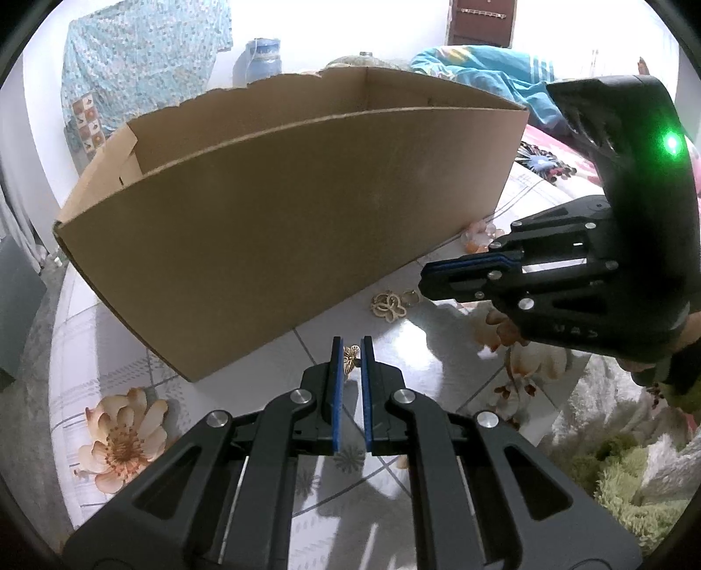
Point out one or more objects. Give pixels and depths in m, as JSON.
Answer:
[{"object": "cardboard box", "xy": [285, 211], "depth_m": 0.094}, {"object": "small gold butterfly earring", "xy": [351, 353], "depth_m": 0.144}]

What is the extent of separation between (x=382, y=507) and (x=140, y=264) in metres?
0.141

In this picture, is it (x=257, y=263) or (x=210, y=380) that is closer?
(x=257, y=263)

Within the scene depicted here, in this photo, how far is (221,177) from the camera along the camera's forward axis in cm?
7.0

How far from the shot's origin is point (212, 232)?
0.264 feet

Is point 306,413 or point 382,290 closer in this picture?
point 306,413

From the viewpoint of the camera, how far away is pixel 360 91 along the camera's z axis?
29.0cm

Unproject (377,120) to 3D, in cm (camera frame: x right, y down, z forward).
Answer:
(0.9, -5.9, 8.8)

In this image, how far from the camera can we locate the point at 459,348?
0.149 m

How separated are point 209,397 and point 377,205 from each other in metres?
0.135

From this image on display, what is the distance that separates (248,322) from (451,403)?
11.4 centimetres

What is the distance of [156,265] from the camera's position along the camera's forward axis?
0.073 m

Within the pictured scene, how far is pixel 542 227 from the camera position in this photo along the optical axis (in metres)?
0.134

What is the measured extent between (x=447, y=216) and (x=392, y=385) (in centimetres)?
13.5

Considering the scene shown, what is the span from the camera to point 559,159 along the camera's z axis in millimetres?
310

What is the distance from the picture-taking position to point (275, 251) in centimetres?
10.5

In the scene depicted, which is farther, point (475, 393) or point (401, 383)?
point (475, 393)

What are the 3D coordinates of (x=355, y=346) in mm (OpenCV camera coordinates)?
(2, 38, 148)
